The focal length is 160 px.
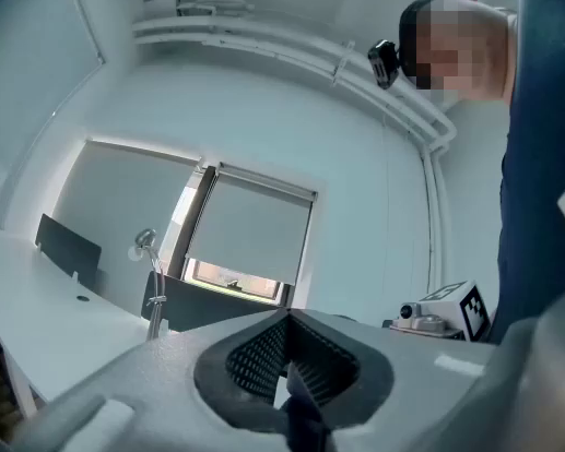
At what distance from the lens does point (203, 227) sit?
970mm

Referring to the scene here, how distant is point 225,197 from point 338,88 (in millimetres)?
1456

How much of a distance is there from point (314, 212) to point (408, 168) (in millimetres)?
1099

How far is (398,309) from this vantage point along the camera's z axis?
35.60 inches

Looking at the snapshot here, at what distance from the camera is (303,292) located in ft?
2.851

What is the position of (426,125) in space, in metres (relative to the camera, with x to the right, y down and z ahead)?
(1.436, -1.041, 1.170)

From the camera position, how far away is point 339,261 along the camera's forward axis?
35.40 inches

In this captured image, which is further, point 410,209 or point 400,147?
point 400,147

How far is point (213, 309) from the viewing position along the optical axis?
65.8 centimetres

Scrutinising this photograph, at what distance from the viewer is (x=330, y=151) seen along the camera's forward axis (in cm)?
110.5

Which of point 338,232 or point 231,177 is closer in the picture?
point 338,232

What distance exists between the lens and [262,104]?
1114 mm

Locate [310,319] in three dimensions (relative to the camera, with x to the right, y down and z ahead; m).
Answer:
(0.017, 0.057, 0.092)

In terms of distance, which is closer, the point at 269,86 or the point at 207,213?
the point at 207,213

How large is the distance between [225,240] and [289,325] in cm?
93.6

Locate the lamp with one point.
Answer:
(154, 318)

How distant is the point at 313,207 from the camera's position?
1.115 m

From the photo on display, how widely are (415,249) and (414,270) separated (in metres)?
0.167
